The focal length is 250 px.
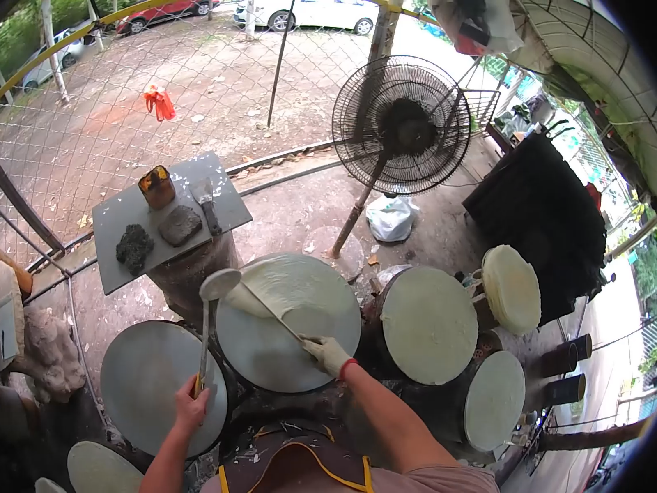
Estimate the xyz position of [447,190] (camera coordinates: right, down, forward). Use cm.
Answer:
(131.9, -61.0, 250.7)

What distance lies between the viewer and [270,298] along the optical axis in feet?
2.115

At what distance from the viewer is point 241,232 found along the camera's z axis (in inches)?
64.88

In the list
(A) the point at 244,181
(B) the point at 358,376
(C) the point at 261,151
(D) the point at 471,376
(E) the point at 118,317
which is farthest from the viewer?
(C) the point at 261,151

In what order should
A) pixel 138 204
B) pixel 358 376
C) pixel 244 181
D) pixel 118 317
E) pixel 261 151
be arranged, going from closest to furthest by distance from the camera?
1. pixel 358 376
2. pixel 138 204
3. pixel 118 317
4. pixel 244 181
5. pixel 261 151

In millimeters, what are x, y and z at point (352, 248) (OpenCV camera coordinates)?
(163, 11, 1724)

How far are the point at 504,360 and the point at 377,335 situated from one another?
51.0cm

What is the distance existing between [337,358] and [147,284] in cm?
139.5

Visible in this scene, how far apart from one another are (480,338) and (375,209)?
120.1cm

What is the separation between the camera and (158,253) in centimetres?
54.5

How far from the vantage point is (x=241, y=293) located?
603 mm

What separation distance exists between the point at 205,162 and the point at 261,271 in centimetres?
41.4

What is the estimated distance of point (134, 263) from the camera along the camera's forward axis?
49.7 cm

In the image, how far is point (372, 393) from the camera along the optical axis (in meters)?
0.413

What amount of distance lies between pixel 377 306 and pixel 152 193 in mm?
732

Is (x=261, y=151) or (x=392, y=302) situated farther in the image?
(x=261, y=151)

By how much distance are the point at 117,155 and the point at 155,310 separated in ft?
6.440

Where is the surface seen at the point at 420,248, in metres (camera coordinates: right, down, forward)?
(0.752, 0.016, 1.973)

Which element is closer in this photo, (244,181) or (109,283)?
(109,283)

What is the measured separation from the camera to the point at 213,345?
614 millimetres

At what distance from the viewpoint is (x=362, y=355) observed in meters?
0.827

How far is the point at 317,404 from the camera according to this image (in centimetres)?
120.9

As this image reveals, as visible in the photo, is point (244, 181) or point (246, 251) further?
point (244, 181)
